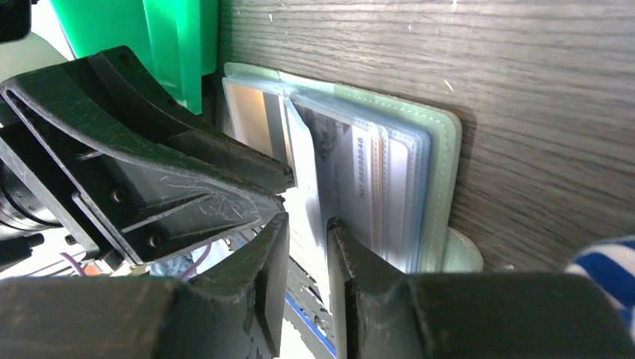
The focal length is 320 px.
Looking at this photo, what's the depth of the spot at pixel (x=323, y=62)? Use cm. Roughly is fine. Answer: 13 cm or so.
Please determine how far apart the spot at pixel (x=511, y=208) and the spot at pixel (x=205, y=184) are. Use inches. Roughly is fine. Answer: Best guess: 5 in.
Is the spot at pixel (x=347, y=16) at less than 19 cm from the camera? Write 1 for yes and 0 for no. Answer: 1
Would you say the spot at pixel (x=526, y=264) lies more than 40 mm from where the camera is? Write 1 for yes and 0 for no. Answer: 1
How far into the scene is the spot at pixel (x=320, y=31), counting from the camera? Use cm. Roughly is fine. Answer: Somewhere near 13 cm.
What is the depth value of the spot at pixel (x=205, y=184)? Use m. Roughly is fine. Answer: Maybe 0.15 m.
